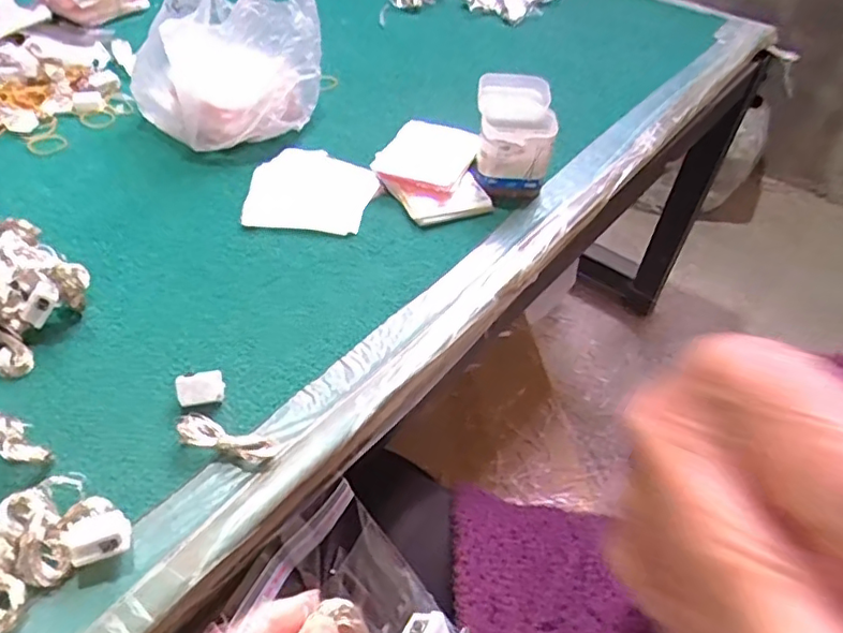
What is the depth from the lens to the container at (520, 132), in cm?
58.8
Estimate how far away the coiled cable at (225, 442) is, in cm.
38.3
